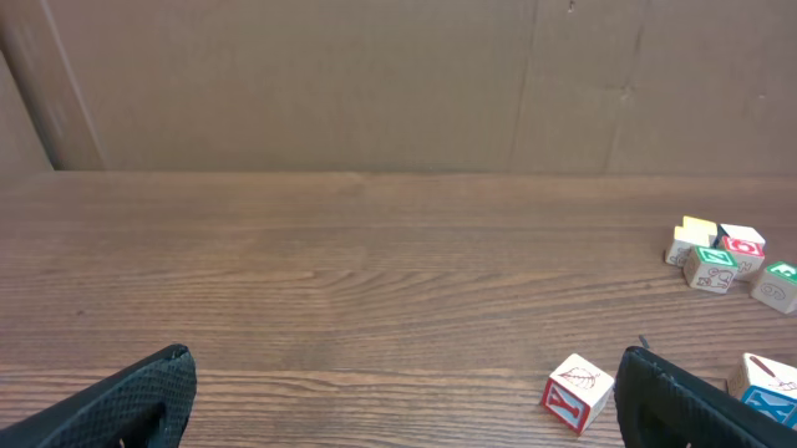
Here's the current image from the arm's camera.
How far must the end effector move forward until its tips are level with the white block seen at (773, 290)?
Approx. 22.8 centimetres
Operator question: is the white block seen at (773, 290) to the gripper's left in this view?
No
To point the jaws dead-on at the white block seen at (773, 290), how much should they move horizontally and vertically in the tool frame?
Right 33.7 centimetres, down 14.0 centimetres
